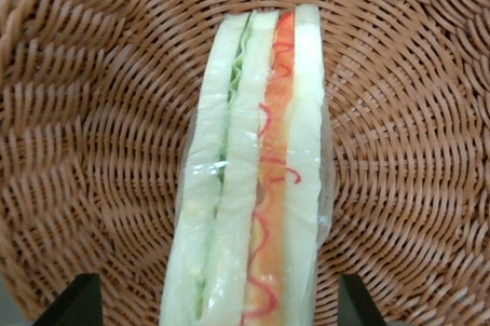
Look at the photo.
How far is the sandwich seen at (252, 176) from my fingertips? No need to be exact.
2 inches

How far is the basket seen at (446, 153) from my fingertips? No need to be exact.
5 inches

